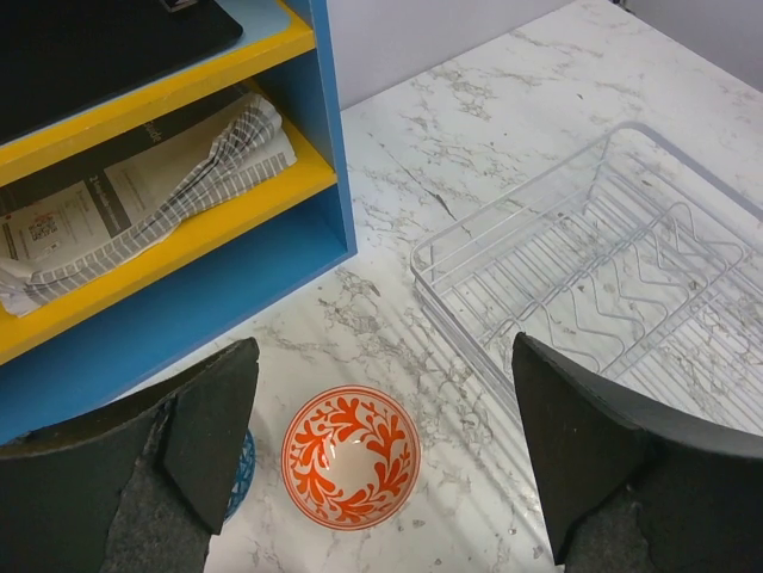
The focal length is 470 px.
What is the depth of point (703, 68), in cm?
70.7
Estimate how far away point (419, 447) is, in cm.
38.4
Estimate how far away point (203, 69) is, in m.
0.289
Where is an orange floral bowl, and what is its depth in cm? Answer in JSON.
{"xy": [351, 454], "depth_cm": 42.8}
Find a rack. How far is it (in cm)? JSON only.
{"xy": [84, 349], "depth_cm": 48.2}
